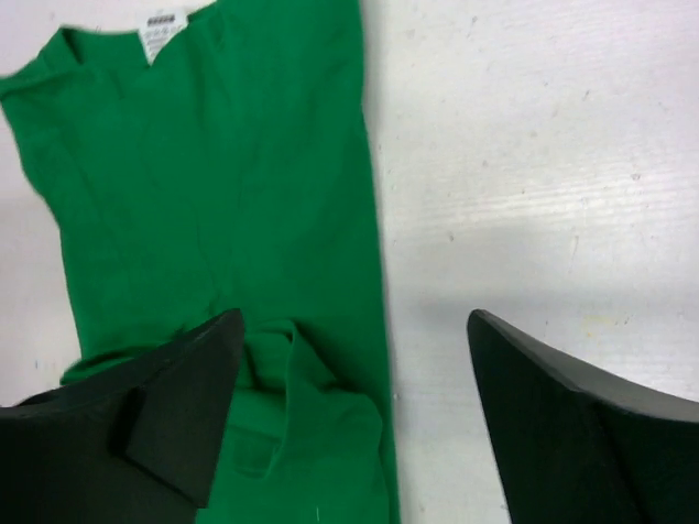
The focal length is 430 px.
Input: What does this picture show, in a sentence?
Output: It shows a robot or hand-held gripper's dark fingers above a rumpled green cloth item on a white surface.
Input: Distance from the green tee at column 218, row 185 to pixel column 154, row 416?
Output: Around 0.190 meters.
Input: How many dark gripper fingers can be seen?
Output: Two
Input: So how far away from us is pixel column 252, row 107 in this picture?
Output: It's roughly 0.244 meters from the lens.
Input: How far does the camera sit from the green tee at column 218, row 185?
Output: 0.257 meters or so.
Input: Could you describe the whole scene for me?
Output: A piece of green fabric, which looks like a garment, lies partly folded and wrinkled on a scuffed white surface. A white tag with dark printing sticks out near its top edge. Two dark gripper fingers reach in from the bottom of the view, one of them over the fabric.
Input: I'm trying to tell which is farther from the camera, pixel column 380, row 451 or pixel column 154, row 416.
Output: It's pixel column 380, row 451.
